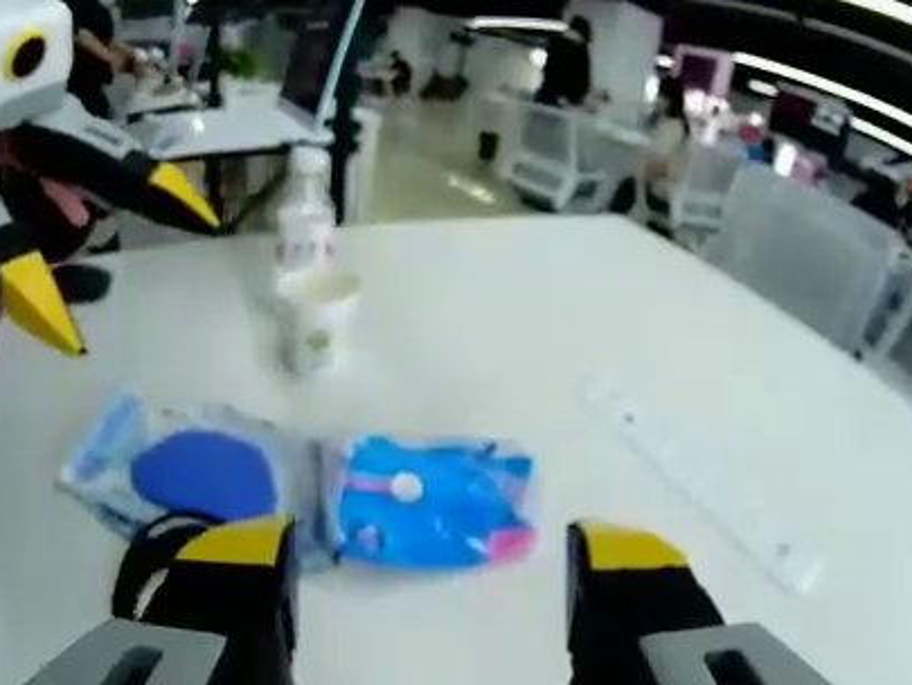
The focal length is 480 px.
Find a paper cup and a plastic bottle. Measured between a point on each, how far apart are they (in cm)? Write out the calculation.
Paper cup: at (320, 296), depth ≈ 38.5 cm
Plastic bottle: at (305, 210), depth ≈ 43.6 cm
Difference across the image ≈ 8.8 cm
Depth difference = 43.6 - 38.5 = 5.1 cm
Total distance = sqrt(difference across the image^2 + depth difference^2) = sqrt(8.8^2 + 5.1^2) = 10.2 cm
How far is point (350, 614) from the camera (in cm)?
23.0
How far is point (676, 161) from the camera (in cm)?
246.3
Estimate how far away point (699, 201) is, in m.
2.46
